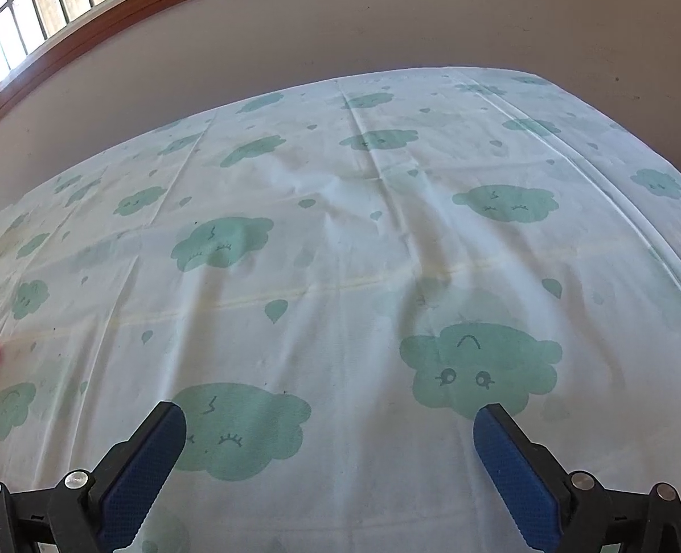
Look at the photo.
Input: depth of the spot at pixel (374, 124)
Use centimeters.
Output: approximately 31.5 centimeters
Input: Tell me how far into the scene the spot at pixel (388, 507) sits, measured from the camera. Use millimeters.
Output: approximately 98 millimeters
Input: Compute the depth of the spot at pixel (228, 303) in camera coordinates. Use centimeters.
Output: approximately 17.7 centimeters
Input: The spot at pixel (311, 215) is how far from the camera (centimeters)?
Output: approximately 22.1 centimeters
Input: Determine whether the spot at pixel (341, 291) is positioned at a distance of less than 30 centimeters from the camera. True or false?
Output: true
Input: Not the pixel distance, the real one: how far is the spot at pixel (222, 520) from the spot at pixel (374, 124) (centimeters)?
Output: approximately 32.8 centimeters
